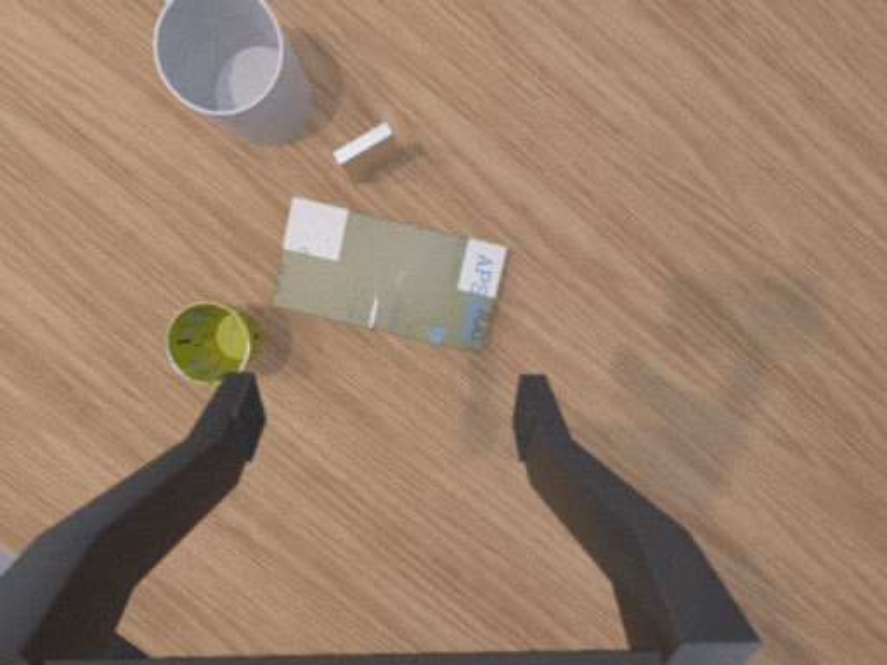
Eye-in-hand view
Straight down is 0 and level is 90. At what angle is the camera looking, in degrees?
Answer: 5
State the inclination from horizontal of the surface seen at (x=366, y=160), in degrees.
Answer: 89
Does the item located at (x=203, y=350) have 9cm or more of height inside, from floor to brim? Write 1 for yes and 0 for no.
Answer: 0
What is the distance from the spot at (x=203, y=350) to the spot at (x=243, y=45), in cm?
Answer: 21
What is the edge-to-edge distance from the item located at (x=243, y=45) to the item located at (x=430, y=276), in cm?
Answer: 4
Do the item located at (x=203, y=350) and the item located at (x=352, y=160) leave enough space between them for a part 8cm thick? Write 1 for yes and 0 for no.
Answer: 1
